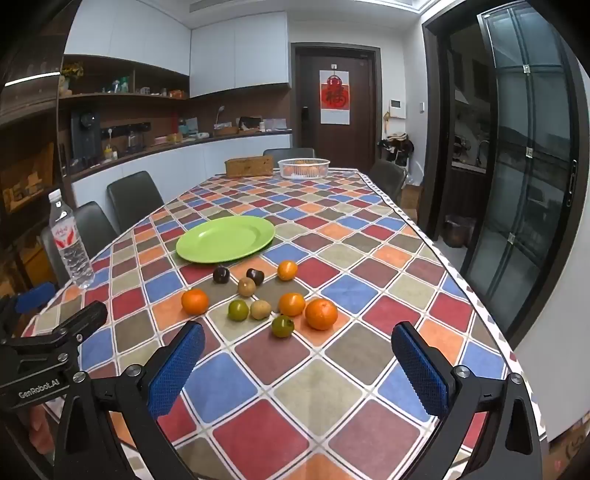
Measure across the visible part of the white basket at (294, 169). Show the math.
Physical size: about 23.1 cm
Opposite edges: (280, 169), (328, 169)
Size in the image = 328 - 280 = 48 px
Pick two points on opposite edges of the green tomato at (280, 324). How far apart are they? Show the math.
Physical size: about 2.6 cm
Opposite edges: (272, 320), (292, 332)
Size in the image = sqrt((292 - 272)^2 + (332 - 320)^2) = 23 px
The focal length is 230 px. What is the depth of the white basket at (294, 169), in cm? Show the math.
Distance from the camera = focal length * physical size / size in the image = 230 * 23.1 / 48 = 110.7 cm
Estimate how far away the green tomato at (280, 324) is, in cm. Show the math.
Distance from the camera = focal length * physical size / size in the image = 230 * 2.6 / 23 = 26.0 cm
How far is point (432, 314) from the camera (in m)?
0.28
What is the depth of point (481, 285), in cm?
115.4
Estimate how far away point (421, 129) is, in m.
1.67
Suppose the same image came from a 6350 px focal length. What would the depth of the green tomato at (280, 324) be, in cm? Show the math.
Distance from the camera = focal length * physical size / size in the image = 6350 * 2.6 / 23 = 717.8 cm
